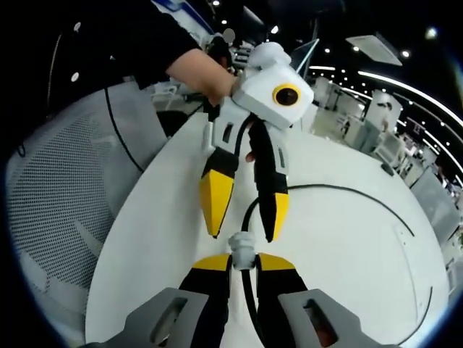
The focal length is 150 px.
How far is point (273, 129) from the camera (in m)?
0.172
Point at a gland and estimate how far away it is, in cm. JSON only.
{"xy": [242, 249], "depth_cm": 11.0}
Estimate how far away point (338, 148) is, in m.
0.520
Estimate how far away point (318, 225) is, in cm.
21.4
